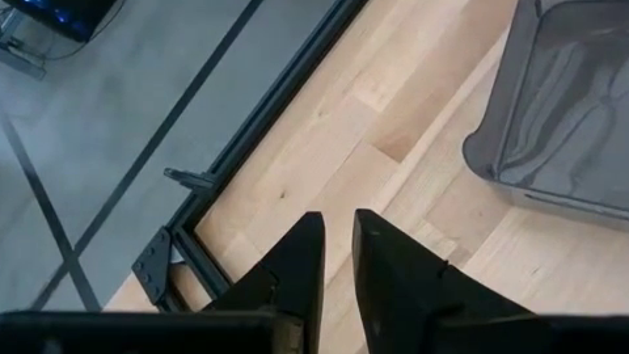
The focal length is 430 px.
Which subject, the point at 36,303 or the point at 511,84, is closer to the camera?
the point at 511,84

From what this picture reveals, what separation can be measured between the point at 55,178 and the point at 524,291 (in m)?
2.56

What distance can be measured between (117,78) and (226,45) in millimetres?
794

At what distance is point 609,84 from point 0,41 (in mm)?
3362

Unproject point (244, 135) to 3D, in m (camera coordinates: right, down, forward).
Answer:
(-0.079, -0.046, 0.470)

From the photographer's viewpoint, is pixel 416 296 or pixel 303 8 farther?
pixel 303 8

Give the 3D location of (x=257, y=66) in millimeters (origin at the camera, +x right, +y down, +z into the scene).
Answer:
(-246, -474, 1791)

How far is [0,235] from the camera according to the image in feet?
7.89

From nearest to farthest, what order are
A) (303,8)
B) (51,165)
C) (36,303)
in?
1. (303,8)
2. (36,303)
3. (51,165)

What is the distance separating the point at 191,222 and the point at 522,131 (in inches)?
13.28

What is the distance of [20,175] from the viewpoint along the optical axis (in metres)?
2.51

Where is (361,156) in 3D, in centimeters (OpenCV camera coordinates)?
(4.3, -1.9, 40.3)

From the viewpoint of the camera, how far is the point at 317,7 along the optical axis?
1727mm

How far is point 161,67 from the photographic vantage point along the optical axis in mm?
2129

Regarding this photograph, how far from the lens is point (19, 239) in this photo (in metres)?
2.30

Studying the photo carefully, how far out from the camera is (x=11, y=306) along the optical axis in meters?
2.14

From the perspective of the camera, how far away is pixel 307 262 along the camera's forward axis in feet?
0.26

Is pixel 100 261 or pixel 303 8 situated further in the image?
pixel 100 261

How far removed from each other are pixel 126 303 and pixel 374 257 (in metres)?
0.48

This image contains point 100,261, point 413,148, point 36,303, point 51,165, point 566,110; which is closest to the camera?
point 566,110

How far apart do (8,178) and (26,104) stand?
539 mm

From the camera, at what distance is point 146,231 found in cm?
181.8

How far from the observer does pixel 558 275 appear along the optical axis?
302 mm
